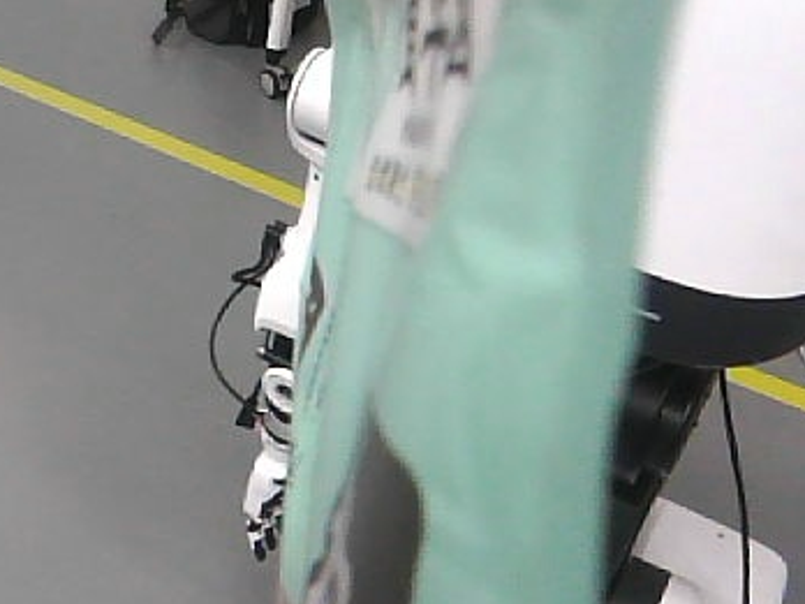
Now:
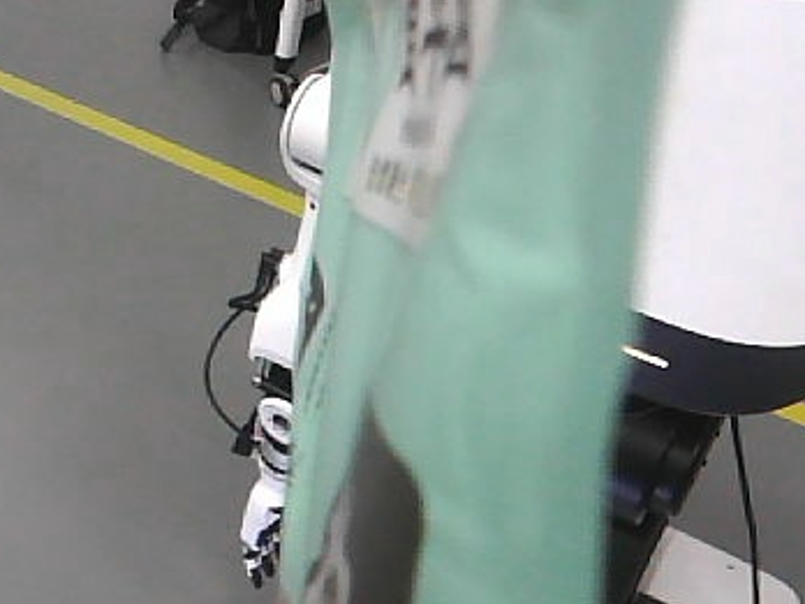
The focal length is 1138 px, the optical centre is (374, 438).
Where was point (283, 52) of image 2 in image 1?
[274, 44]
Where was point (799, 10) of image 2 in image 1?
out of view
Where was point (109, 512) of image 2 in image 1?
[112, 493]
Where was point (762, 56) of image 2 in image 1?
[749, 17]
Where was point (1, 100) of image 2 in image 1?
out of view
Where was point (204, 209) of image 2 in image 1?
[199, 199]
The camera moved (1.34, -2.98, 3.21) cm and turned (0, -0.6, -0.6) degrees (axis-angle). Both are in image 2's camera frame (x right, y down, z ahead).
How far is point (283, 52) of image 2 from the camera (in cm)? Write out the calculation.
In image 1: (274, 44)
Lens distortion: small
Corrected for the turn = (274, 44) rotated by (0, 0.6, 0.6) degrees = (290, 43)
Parallax in y = 43 - 52 = -9 px, too small to triangulate
Depth by eye ≈ 235.1 cm
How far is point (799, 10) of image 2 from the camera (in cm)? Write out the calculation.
In image 1: out of view, so can't triangulate
Depth by eye ≈ 53.3 cm
